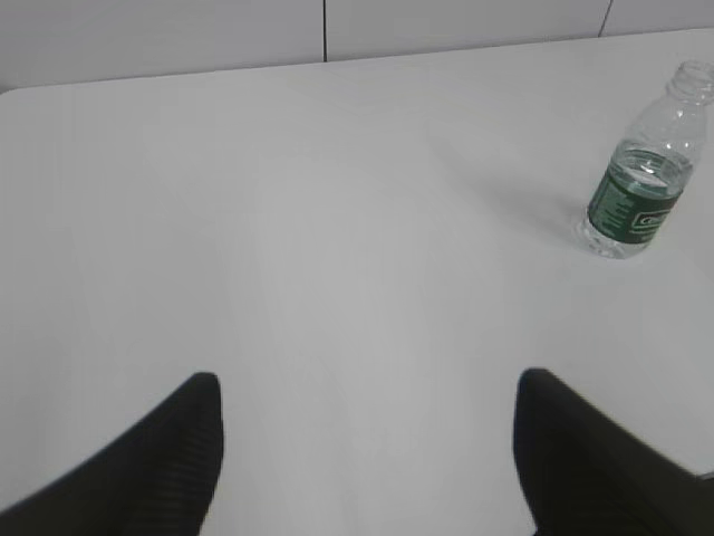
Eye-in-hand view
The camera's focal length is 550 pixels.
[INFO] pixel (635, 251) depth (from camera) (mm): 468
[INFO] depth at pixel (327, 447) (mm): 362
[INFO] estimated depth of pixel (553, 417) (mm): 101
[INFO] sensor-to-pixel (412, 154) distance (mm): 590
